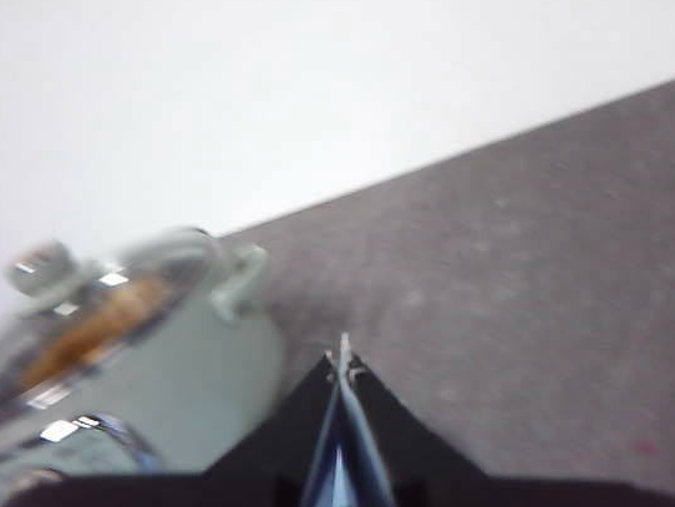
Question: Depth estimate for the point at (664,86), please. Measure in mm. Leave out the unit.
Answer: 659

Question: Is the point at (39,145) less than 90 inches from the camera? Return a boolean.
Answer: true

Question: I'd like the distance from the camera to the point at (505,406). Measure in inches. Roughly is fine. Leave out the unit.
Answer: 14

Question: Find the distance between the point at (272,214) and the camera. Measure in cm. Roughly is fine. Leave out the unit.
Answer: 90

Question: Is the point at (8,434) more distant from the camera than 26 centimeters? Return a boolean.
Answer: true

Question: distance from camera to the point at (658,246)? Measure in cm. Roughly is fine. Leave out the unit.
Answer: 42

